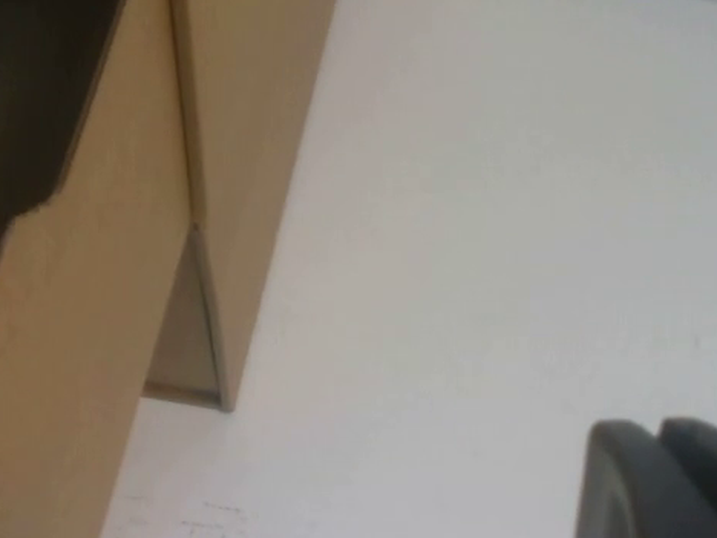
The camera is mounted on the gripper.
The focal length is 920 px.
(1) From where this photo was taken, how far away is the spot at (275, 291)? Reply in plain English.
Solution: 0.489 m, roughly.
(2) How much distance separates the camera from the spot at (261, 147)? Reply in plain English.
Solution: About 0.420 m.
(3) Am I right that the spot at (486, 206) is closer to the camera than the spot at (267, 406), or not?
Solution: No.
(4) Find how much deeper the spot at (589, 106) is than the spot at (221, 454) in this image. Reply in plain English.
Solution: Close to 0.149 m.
(5) depth from camera for the spot at (396, 333)
Reply in plain English.
Solution: The camera is 0.476 m from the spot at (396, 333).
(6) How distant is the spot at (275, 291) from the spot at (267, 406)? Reply in plain English.
Solution: Roughly 0.069 m.
